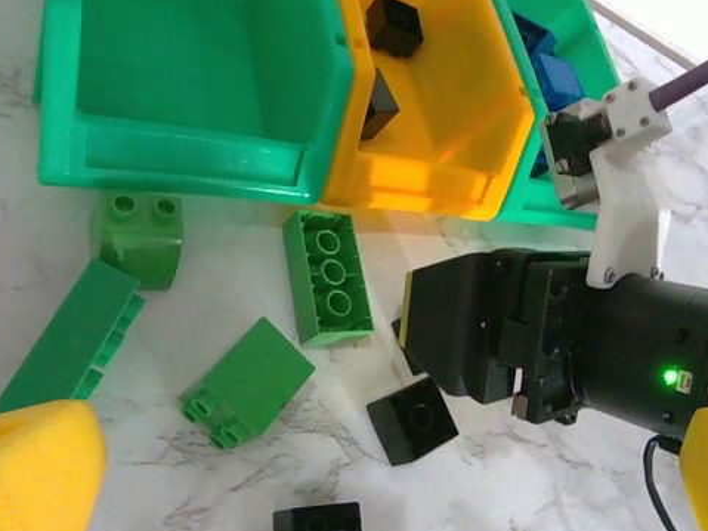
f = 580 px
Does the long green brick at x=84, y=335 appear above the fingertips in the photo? Yes.
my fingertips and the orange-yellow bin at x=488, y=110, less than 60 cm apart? Yes.
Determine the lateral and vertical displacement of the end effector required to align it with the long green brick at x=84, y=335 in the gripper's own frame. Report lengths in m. Left: 0.107 m, down: 0.050 m.
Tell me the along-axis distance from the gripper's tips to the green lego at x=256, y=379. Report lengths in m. 0.105 m.
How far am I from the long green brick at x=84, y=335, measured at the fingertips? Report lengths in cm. 14.8 cm.
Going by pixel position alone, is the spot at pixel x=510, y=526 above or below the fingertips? Below.
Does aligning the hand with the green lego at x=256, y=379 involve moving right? No.
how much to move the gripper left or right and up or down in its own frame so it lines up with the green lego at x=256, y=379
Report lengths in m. Left: 0.054 m, down: 0.082 m.
